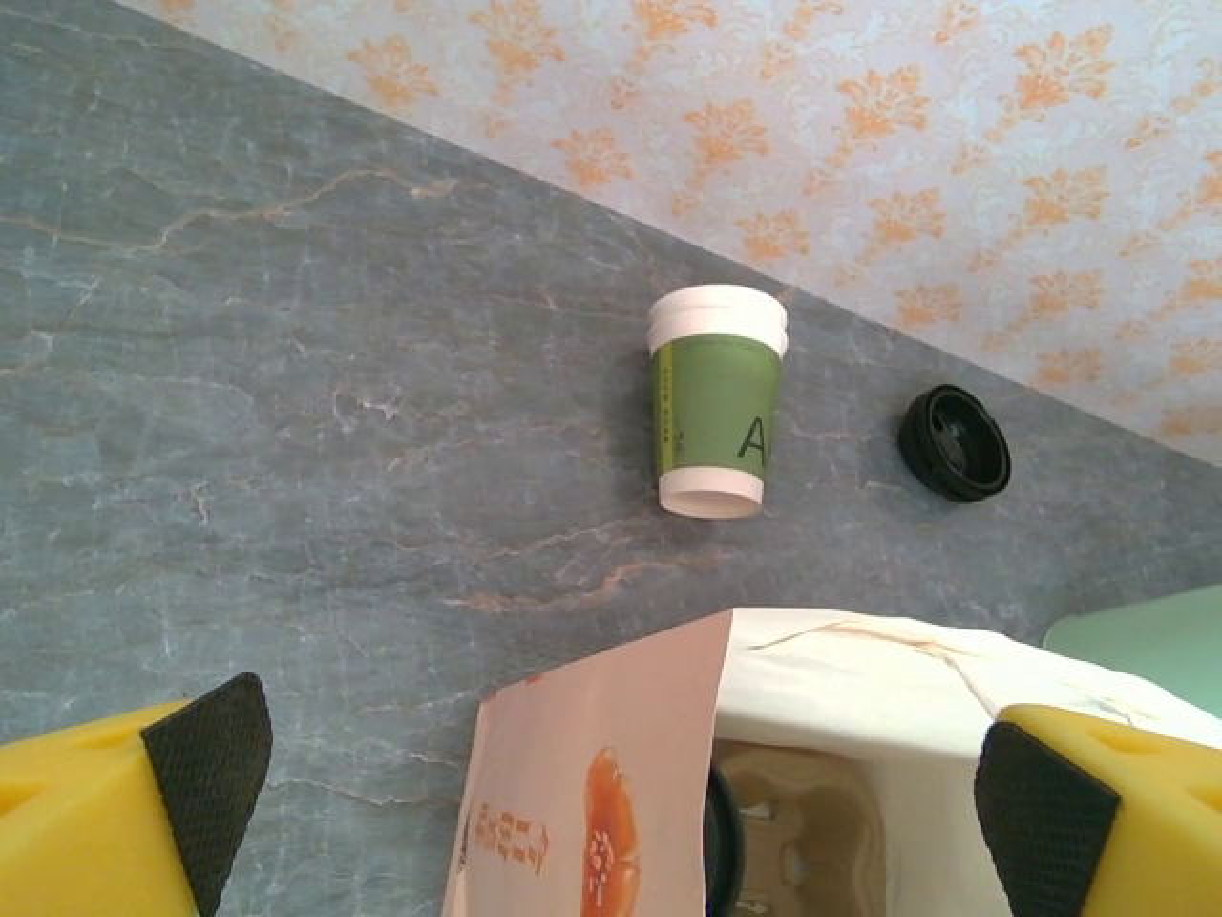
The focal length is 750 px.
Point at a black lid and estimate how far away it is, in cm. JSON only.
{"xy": [951, 444], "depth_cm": 57.3}
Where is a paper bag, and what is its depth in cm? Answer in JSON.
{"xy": [583, 801], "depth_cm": 20.5}
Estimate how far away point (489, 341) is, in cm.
47.9
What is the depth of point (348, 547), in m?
0.399
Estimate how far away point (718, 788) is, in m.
0.271
